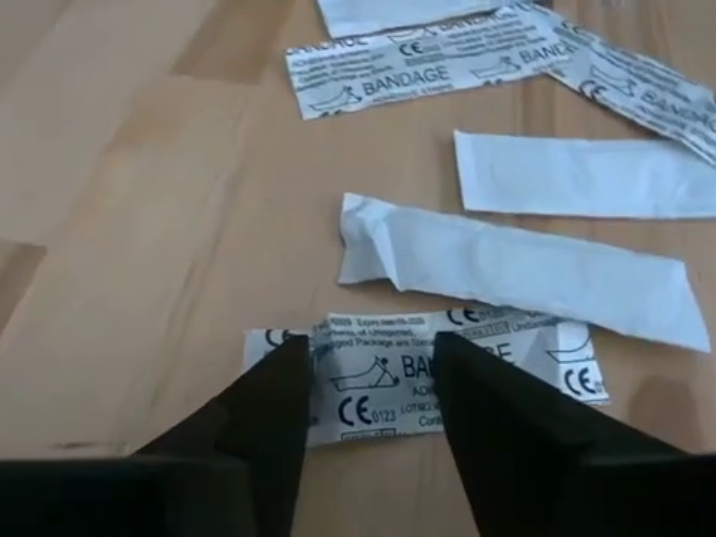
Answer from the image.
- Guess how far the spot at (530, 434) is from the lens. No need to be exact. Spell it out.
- seven centimetres
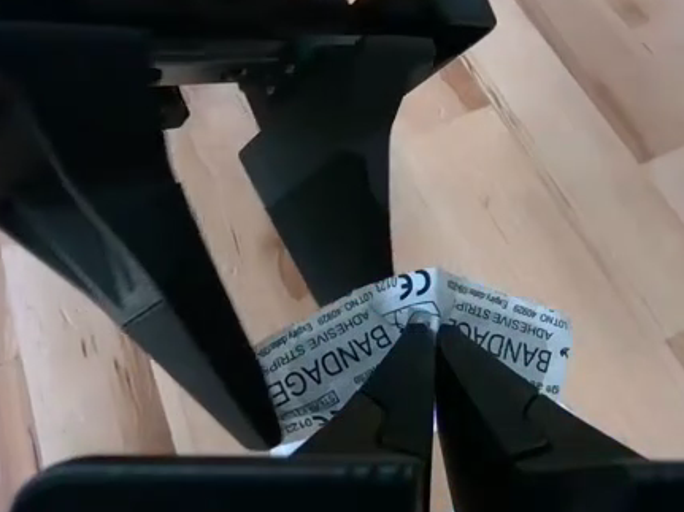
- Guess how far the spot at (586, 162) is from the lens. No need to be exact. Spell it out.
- twenty-two centimetres
